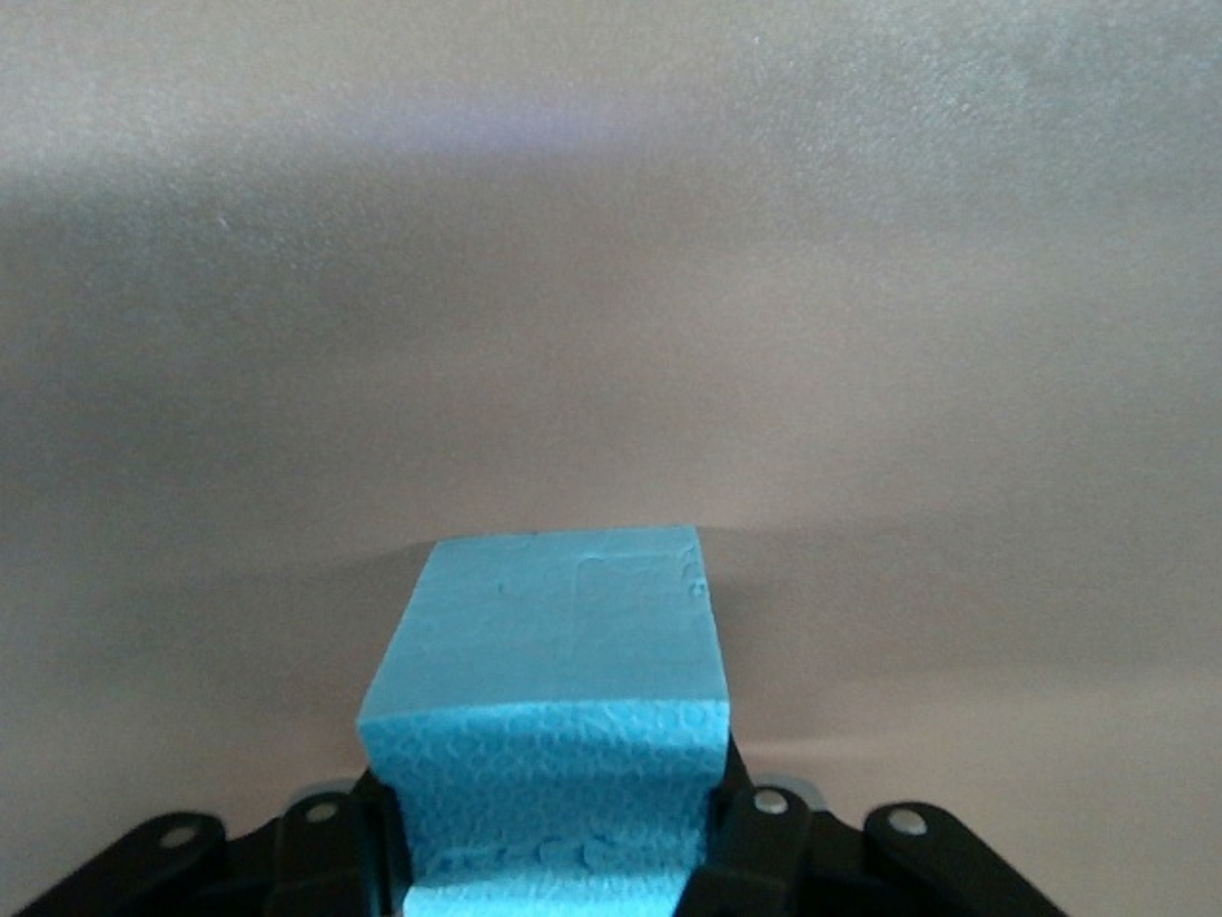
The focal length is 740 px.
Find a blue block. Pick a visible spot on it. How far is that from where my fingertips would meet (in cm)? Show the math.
Where the fingertips would meet: at (566, 730), depth ~ 16.4 cm
Blue block: at (545, 721), depth ~ 11.1 cm
Ahead = object depth - fingertip depth = 11.1 - 16.4 = -5.3 cm
Right of the fingertips ~ 0.0 cm
Down from the fingertips ~ -2.1 cm
Distance = sqrt(ahead**2 + right**2 + down**2) = sqrt((-5.3)**2 + 0.0**2 + (-2.1)**2) = 5.7 cm
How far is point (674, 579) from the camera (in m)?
0.143
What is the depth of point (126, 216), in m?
0.145
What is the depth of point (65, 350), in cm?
15.6
